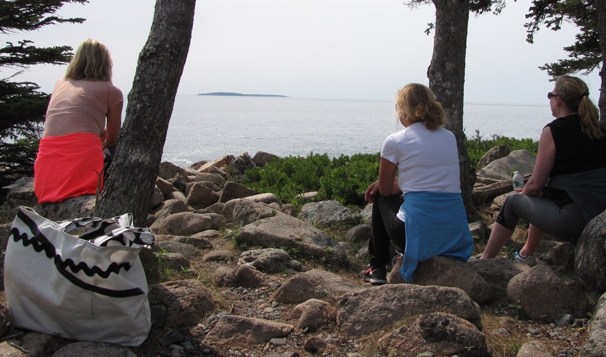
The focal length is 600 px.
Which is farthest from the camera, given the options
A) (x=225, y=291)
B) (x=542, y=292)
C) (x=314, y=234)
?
(x=314, y=234)

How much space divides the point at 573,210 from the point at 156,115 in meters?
3.21

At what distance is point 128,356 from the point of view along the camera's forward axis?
322 centimetres

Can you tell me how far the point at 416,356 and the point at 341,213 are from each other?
4.24 meters

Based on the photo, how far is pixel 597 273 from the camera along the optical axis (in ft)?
12.5

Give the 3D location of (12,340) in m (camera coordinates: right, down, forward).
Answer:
(-1.56, 0.87, 3.27)

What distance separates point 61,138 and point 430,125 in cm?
291

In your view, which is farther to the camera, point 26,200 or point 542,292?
point 26,200

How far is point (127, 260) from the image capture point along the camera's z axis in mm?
3357

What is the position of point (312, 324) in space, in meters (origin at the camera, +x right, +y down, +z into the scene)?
(0.06, 0.95, 3.92)

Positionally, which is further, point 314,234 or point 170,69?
point 314,234

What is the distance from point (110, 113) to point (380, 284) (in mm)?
2652

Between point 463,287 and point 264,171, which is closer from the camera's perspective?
point 463,287

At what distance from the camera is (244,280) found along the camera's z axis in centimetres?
488

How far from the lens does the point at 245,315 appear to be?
4287mm

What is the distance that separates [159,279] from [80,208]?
0.85 meters

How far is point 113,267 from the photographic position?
10.8 feet

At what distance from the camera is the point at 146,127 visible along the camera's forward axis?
4.37m

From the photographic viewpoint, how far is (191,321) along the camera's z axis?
396 cm

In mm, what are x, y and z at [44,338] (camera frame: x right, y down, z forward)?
(-1402, 867, 3308)

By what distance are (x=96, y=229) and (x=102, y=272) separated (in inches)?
15.5

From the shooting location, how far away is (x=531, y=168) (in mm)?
10247

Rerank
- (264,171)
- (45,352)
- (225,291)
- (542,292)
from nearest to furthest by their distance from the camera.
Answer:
(45,352) < (542,292) < (225,291) < (264,171)
